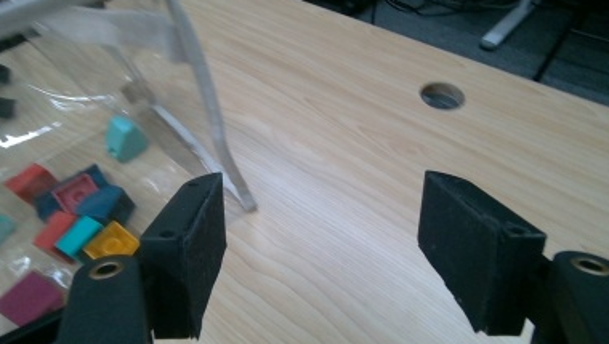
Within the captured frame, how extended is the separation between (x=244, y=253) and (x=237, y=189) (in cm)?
5.4

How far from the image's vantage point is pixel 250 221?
0.310 meters

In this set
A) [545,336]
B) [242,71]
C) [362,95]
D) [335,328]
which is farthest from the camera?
[242,71]

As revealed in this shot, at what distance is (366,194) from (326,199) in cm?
3.7

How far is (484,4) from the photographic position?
1742mm

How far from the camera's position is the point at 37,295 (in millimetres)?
253

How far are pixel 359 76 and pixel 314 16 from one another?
0.155 m

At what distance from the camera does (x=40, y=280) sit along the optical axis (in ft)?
0.846

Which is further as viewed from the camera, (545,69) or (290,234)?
(545,69)

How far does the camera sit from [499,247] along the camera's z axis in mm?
69

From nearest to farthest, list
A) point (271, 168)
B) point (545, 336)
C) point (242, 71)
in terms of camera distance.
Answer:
point (545, 336), point (271, 168), point (242, 71)

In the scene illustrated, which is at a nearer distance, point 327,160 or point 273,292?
point 273,292

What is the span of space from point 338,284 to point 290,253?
0.152ft

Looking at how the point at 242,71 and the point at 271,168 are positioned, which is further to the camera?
the point at 242,71

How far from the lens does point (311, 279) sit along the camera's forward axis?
10.89 inches

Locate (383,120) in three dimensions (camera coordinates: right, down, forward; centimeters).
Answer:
(8.6, -5.6, 38.3)

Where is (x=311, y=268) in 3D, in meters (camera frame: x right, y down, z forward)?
(0.006, 0.078, 0.282)

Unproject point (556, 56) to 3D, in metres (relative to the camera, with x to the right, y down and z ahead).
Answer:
(1.048, -0.480, 1.472)

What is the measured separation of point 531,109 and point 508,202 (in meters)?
0.137

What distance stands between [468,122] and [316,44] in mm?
224

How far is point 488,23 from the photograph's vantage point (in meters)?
1.652

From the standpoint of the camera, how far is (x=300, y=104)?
402mm

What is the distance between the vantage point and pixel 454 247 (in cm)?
8.5
